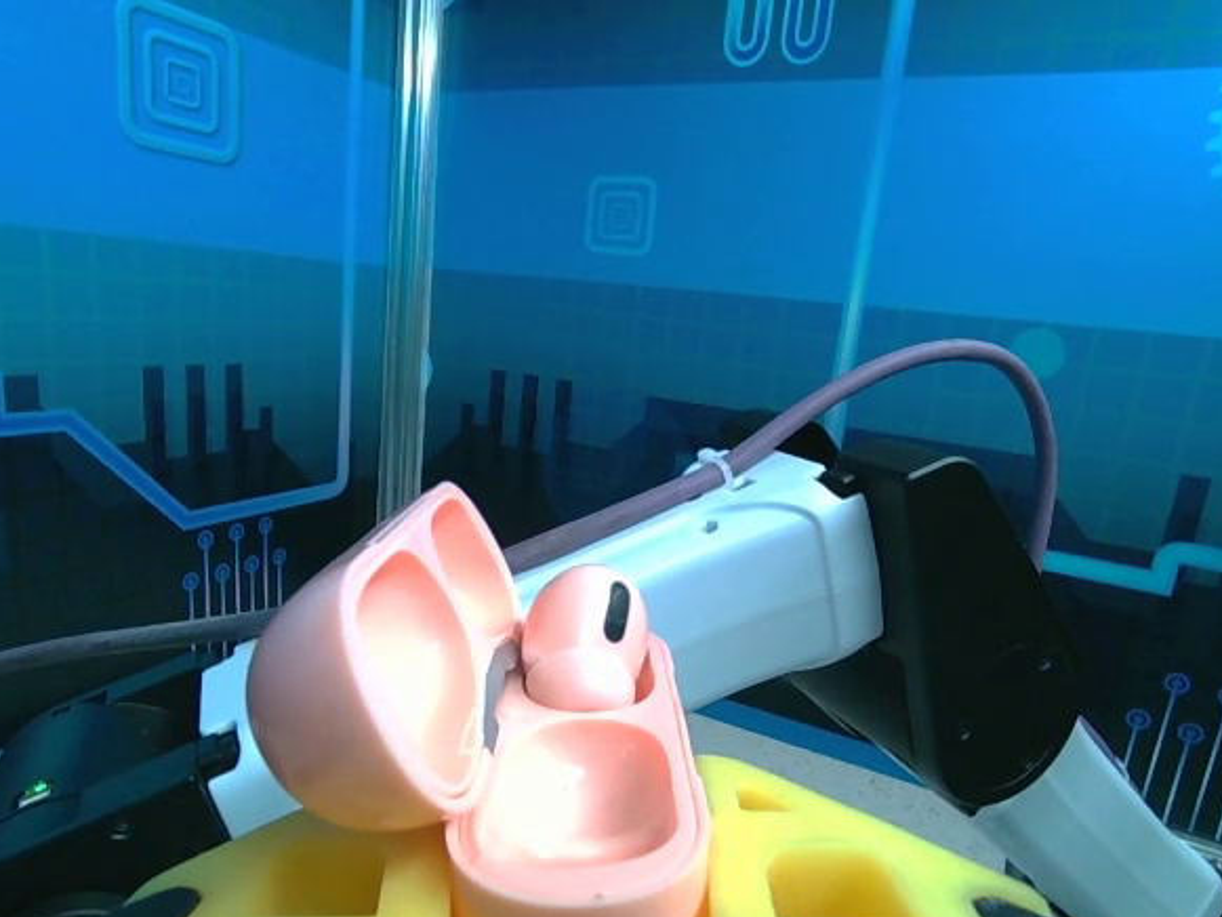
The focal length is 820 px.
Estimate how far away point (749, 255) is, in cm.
77.8
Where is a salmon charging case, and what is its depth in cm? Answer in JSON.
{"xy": [575, 810], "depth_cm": 6.8}
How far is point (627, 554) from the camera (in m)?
0.217
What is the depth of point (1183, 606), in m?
0.658
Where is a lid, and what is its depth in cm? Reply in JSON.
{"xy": [369, 695], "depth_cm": 5.5}
